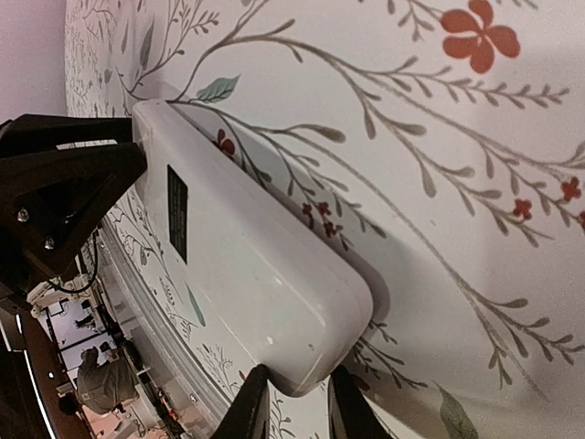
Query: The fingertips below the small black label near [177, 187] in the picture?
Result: yes
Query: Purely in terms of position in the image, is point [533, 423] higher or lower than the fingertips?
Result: lower
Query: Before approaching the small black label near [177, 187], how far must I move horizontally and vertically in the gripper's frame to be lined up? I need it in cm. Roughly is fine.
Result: 4 cm left; 5 cm up
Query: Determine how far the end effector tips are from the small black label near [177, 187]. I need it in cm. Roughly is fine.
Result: about 8 cm
